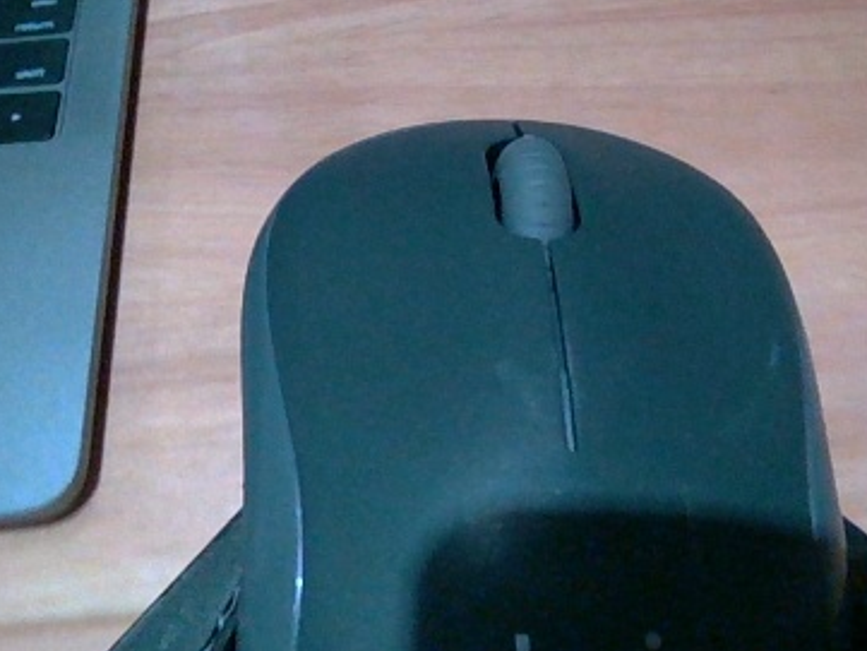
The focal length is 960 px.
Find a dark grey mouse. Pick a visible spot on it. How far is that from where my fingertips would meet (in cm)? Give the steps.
Where the fingertips would meet: at (522, 531), depth ≈ 10.0 cm
Dark grey mouse: at (539, 604), depth ≈ 7.1 cm
Ahead = object depth − fingertip depth = 7.1 − 10.0 = -2.9 cm
Right of the fingertips ≈ -0.1 cm
Down from the fingertips ≈ -0.1 cm
Straight-line distance = √(ahead² + right² + down²) = √((-2.9)² + (-0.1)² + (-0.1)²) = 2.9 cm
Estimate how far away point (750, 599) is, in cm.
7.5
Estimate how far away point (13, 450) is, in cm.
18.1
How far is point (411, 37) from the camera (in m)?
0.249
